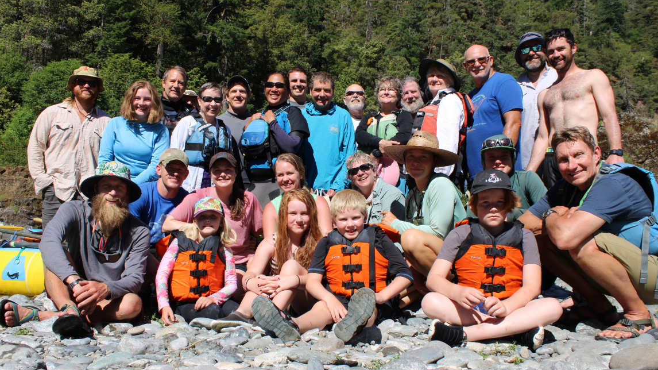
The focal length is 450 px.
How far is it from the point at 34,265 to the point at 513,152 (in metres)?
5.22

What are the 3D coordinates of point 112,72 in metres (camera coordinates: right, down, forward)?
(-18.20, -9.45, 37.78)

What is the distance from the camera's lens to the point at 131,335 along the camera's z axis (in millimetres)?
3667

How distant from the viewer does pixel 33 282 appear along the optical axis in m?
4.91

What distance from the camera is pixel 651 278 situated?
11.3 ft

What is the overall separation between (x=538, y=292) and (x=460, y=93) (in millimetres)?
2711

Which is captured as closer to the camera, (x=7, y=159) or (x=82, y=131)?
(x=82, y=131)

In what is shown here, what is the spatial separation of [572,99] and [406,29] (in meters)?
76.6

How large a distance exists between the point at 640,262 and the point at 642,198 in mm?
495

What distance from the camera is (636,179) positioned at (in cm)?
363

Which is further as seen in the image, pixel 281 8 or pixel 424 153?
pixel 281 8

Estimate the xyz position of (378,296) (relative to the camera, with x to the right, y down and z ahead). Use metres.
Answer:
(0.41, 0.93, 3.75)

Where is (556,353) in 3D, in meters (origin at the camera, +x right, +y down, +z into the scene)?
(1.62, 1.19, 3.18)

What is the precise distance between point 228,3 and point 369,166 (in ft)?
150

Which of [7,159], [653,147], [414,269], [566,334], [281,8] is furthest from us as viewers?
[281,8]

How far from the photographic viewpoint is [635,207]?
3.49m

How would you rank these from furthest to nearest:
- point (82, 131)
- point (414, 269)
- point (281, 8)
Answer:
point (281, 8) → point (82, 131) → point (414, 269)

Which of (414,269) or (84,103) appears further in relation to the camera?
(84,103)

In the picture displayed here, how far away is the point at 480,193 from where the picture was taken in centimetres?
369

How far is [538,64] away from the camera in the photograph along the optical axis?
6.21 m

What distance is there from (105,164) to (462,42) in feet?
263

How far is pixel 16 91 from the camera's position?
4018cm

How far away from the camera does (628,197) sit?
347 centimetres
